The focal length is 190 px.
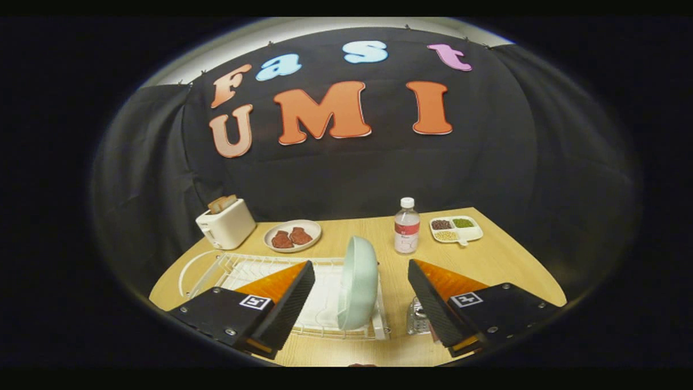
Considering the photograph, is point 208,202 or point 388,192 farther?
point 208,202

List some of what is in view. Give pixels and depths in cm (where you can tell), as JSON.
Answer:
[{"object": "toaster", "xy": [225, 223], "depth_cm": 50.5}, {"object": "white wire dish rack", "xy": [241, 269]}, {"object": "divided tray", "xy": [456, 228], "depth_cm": 47.4}, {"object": "round dish", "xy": [293, 235], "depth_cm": 57.4}, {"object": "pale green plate", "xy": [359, 281]}, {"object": "water bottle", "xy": [407, 226]}]

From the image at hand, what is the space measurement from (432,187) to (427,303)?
0.613 m

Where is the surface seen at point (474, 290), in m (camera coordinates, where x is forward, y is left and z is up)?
(0.076, -0.074, -0.063)

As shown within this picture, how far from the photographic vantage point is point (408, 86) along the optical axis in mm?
502

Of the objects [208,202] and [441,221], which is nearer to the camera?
[441,221]

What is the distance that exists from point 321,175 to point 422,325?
1.973ft

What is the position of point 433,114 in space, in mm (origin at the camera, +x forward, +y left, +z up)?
(528, -290, 314)

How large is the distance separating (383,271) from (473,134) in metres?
0.601

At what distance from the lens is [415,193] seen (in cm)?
64.9

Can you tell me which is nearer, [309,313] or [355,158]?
[309,313]

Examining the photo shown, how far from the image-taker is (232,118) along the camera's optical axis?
62.8 cm

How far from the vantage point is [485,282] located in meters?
0.278

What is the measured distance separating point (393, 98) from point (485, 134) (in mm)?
374

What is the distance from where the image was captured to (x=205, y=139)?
68.5 centimetres

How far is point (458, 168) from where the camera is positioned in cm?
58.8

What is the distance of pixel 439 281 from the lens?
95mm

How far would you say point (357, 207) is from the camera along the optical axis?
70.3 cm
